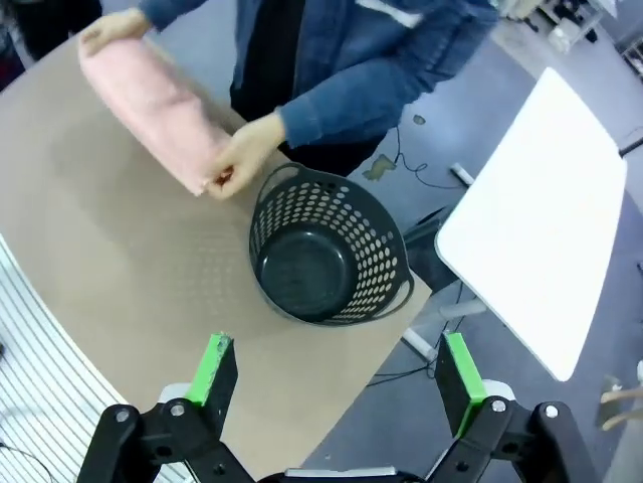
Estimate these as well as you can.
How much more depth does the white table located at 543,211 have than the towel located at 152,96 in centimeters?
41.5 centimeters behind.
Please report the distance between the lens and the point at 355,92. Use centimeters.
Around 54.1 centimeters.
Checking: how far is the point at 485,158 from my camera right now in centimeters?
Depth: 210.6 centimeters.
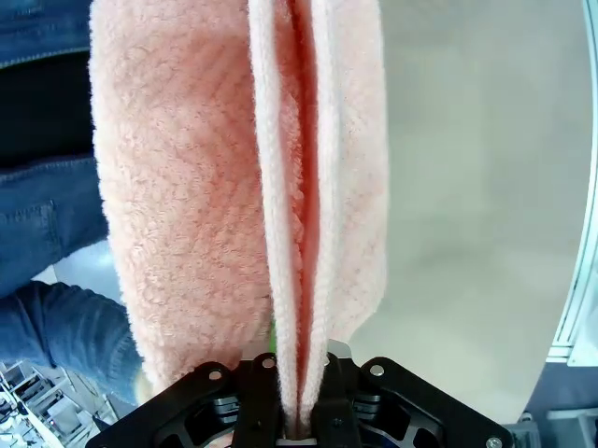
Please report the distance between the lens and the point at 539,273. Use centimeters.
Around 44.2 centimeters.
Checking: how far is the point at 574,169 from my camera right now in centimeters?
Depth: 37.8 centimeters.
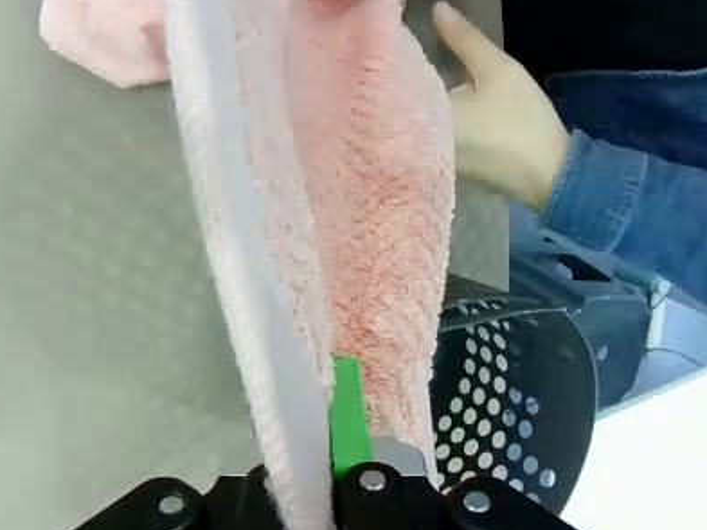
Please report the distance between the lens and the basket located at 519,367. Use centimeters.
Around 51.3 centimeters.
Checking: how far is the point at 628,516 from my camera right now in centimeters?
Depth: 83.5 centimeters.
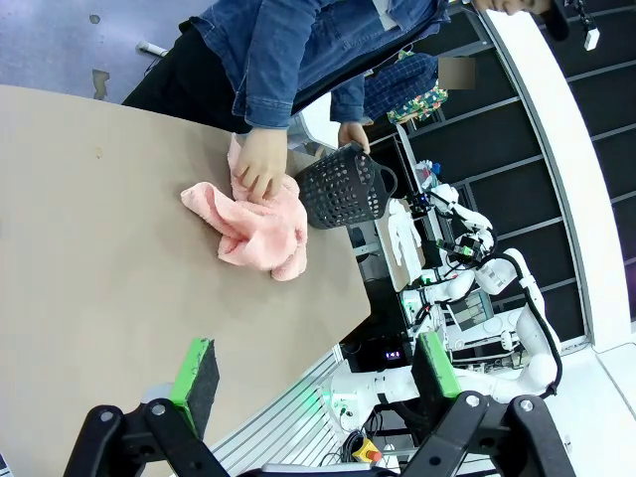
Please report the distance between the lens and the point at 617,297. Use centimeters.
Around 321.0 centimeters.
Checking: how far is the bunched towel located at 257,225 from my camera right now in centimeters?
Depth: 69.8 centimeters.
